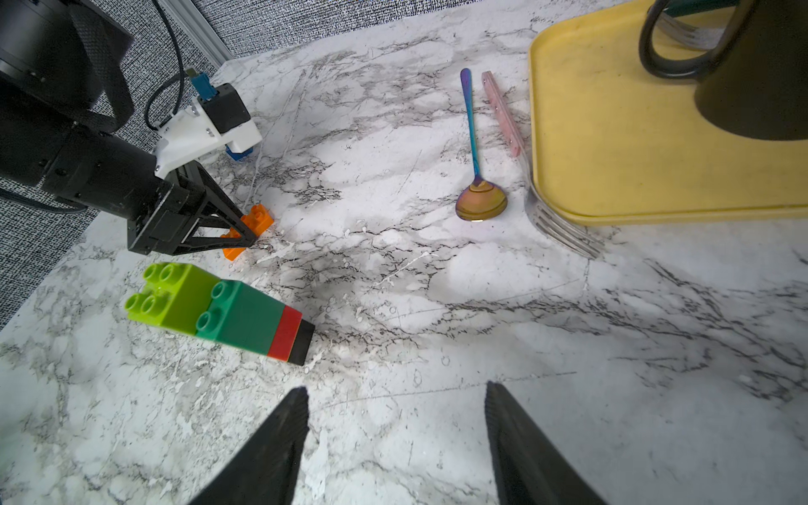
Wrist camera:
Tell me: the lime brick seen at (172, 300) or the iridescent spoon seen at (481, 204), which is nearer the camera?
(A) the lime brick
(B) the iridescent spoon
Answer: A
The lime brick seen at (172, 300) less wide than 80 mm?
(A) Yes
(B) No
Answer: A
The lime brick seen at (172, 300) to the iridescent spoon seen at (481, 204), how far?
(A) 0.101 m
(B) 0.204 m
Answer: B
